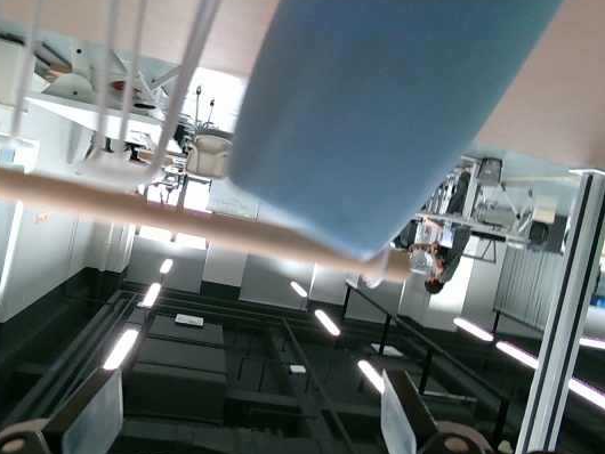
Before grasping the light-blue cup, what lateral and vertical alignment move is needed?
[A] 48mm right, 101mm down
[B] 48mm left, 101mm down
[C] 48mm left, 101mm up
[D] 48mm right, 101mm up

[D] 48mm right, 101mm up

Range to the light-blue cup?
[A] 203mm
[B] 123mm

[B] 123mm

